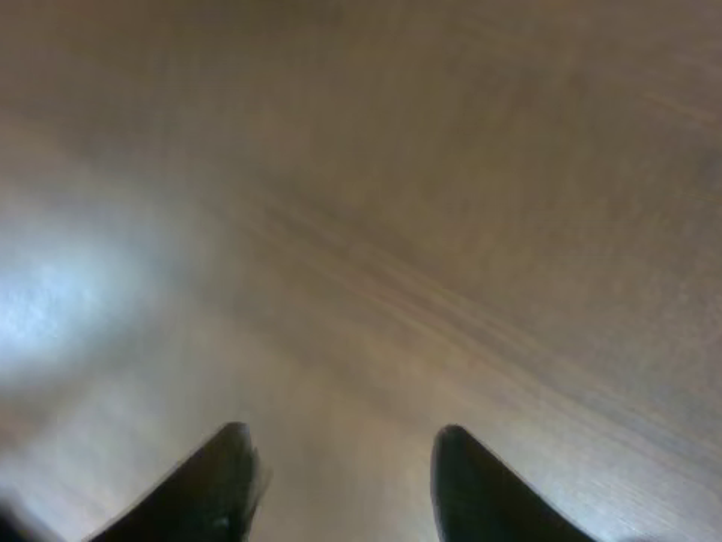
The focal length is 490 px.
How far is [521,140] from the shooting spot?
29.3 cm

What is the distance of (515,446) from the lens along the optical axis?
29.8 cm

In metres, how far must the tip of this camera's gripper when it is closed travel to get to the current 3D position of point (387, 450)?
0.24

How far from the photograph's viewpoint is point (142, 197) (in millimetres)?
361

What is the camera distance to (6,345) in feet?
1.31

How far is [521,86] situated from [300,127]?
0.14 meters

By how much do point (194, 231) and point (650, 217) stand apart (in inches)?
11.48

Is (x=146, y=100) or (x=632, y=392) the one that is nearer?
(x=632, y=392)

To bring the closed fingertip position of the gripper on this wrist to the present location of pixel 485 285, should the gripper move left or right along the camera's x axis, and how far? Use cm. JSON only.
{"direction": "right", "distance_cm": 7.9}

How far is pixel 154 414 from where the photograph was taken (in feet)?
1.19

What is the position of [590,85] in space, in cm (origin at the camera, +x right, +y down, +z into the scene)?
(13.1, -10.7, 28.3)

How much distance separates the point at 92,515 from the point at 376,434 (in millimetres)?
251

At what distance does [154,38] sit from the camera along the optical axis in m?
0.36

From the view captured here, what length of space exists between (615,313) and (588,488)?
0.339 feet

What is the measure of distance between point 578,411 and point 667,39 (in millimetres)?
214

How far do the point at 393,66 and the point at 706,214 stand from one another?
0.651 ft

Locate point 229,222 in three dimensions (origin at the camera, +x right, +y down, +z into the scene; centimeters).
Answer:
(-9.3, -3.5, 34.3)

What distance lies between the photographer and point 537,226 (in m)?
0.29

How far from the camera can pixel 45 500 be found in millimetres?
394

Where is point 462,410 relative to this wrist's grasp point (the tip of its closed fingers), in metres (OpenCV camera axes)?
(0.067, 0.052, 0.211)

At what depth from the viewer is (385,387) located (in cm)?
31.7

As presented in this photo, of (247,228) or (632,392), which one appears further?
(247,228)

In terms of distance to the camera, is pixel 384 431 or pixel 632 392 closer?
pixel 632 392

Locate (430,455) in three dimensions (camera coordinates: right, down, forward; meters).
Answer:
(0.044, 0.117, 0.311)

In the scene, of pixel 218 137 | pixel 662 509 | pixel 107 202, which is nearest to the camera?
pixel 662 509

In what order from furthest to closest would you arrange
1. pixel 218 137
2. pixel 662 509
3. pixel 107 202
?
1. pixel 107 202
2. pixel 218 137
3. pixel 662 509

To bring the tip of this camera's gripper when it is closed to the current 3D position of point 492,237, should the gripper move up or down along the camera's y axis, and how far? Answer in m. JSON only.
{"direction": "up", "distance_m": 0.055}
